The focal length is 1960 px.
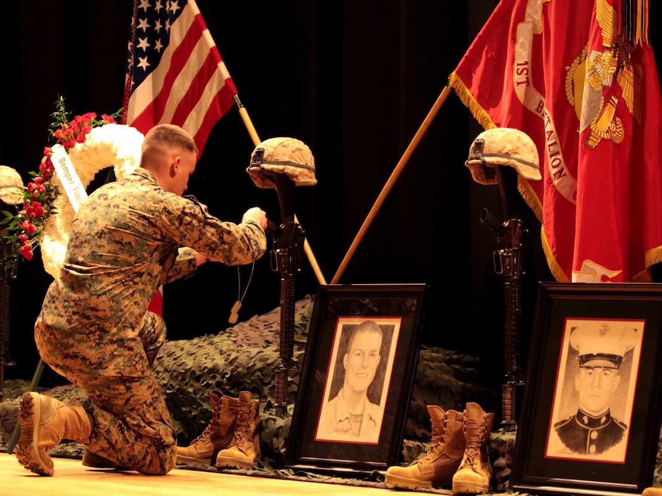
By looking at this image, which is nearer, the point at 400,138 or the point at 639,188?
the point at 639,188

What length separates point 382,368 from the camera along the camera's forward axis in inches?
253

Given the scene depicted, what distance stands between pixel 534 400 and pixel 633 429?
42 cm

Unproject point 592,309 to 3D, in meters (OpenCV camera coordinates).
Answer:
(0.76, 0.18, 5.69)

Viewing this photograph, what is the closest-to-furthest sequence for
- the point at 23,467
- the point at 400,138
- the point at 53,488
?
the point at 53,488
the point at 23,467
the point at 400,138

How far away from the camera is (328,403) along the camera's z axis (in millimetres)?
6528

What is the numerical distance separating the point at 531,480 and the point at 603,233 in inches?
50.7

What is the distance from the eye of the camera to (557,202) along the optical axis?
22.9 ft

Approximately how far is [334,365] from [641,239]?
3.72ft

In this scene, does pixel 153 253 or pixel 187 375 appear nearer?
pixel 153 253

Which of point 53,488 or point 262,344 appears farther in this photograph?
point 262,344

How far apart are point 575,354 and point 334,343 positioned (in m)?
1.30

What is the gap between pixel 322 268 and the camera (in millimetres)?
10232

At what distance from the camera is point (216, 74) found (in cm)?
928

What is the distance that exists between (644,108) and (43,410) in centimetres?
234

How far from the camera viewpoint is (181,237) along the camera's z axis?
6154 millimetres

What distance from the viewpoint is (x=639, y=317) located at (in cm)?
553

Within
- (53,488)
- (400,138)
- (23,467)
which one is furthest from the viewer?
(400,138)

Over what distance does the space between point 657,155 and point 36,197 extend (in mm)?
2868

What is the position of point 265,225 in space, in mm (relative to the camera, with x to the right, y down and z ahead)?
(-221, -77, 6668)

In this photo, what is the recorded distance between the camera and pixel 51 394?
9739mm

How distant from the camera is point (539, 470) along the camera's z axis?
545 cm

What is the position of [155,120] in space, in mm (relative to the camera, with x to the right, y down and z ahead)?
(-864, -631, 9694)
